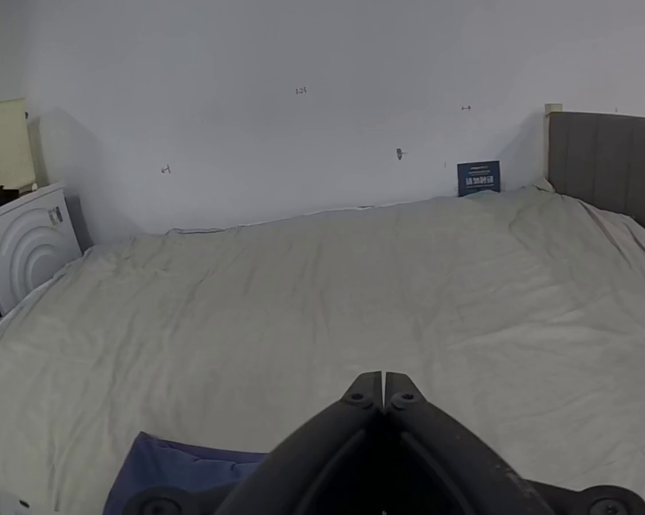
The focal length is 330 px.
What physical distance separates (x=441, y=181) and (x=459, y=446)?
4.010ft

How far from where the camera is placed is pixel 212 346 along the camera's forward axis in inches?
21.21

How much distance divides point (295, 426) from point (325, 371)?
99 millimetres

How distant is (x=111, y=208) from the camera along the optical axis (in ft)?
4.585

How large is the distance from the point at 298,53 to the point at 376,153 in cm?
47.9

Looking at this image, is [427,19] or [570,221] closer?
[570,221]

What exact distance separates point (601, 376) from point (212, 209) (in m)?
1.359

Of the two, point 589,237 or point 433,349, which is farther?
point 589,237

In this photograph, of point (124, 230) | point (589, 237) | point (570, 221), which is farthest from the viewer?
point (124, 230)

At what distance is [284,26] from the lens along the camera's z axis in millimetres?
1001

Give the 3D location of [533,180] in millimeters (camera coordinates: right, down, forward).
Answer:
(847, -310, 1100)

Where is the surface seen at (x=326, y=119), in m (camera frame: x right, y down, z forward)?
(0.002, -0.502, 1.127)

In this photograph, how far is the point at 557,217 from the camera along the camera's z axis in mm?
721

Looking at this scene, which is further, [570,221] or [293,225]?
[293,225]

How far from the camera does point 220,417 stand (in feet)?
1.297

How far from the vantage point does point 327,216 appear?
1130 mm

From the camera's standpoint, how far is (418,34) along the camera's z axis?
952 millimetres

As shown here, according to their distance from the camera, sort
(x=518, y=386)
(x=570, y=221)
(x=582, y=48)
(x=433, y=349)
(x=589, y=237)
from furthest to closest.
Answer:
(x=582, y=48) > (x=570, y=221) > (x=589, y=237) > (x=433, y=349) > (x=518, y=386)

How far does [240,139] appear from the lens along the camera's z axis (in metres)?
1.193

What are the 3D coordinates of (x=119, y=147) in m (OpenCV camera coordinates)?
(-0.950, -0.468, 1.269)

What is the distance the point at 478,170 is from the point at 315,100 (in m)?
0.674

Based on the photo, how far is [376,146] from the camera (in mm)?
1143

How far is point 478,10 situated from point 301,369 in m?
1.291
